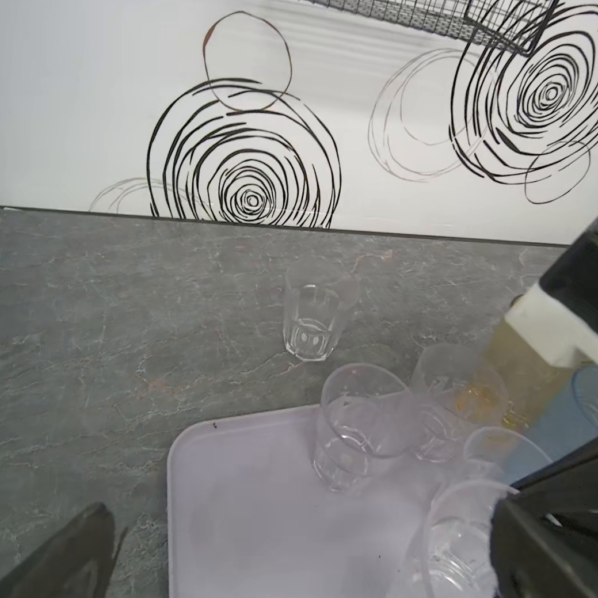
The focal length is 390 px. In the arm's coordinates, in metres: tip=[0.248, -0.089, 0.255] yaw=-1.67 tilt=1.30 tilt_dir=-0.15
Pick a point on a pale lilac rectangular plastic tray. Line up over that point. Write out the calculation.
Pale lilac rectangular plastic tray: pixel (285, 553)
Going straight down, the gripper lands: below the image
Error right in the image ~ 0.037 m
Error up in the image ~ 0.067 m
Image right, in the arm's axes = (cos(yaw), sin(yaw)) = (cos(-1.67), sin(-1.67)) = (-0.099, -0.995)
Image up, in the arm's axes = (-sin(yaw), cos(yaw)) = (0.995, -0.099)
Move = error right * image right + error up * image up = 0.037 * (-0.099, -0.995) + 0.067 * (0.995, -0.099) = (0.063, -0.043) m
New position = tip + move = (0.248, -0.089) + (0.063, -0.043) = (0.311, -0.132) m
Length of the move = sqrt(0.063**2 + (-0.043)**2) = 0.076 m
Lined up before the move (within 0.02 m)? 0.076 >= 0.02, so no
